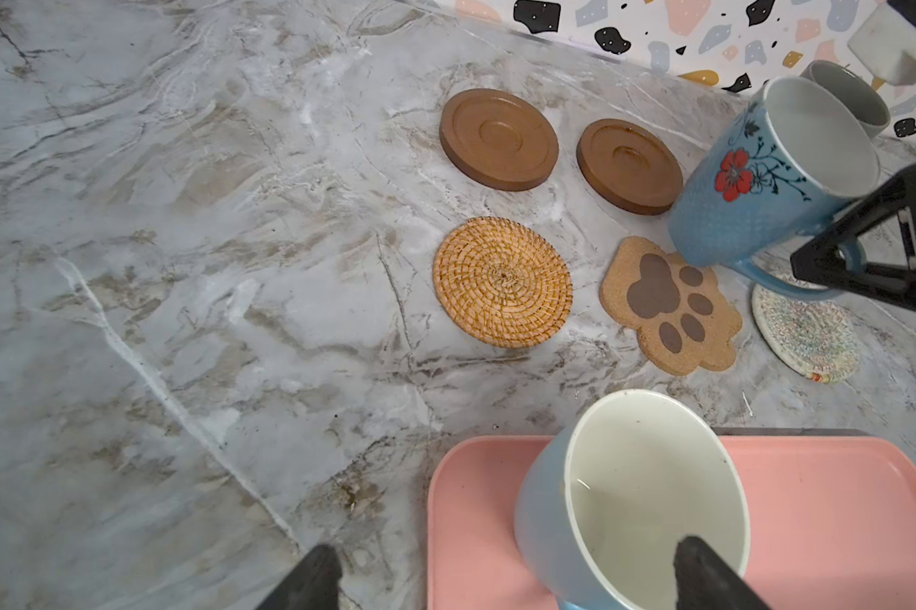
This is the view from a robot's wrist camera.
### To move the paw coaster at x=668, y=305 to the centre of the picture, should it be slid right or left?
Left

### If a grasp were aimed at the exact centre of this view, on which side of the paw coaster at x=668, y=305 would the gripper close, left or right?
Left

